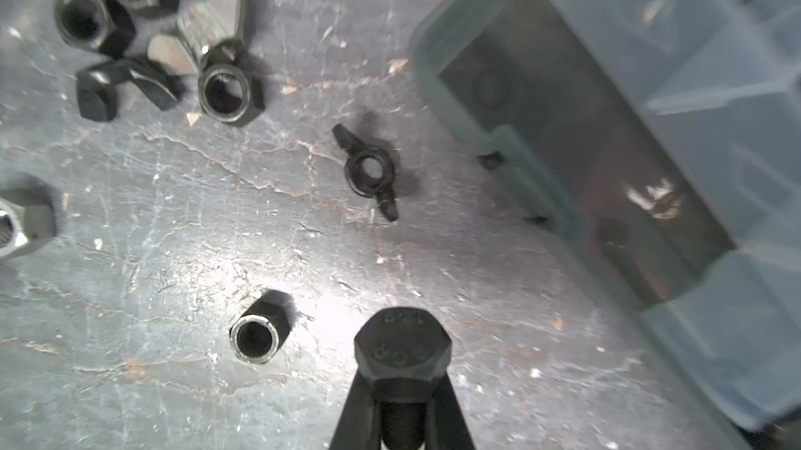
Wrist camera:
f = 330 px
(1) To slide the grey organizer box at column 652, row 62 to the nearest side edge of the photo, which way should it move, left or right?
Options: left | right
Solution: right
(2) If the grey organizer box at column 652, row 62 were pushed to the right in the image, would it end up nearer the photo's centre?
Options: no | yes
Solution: no
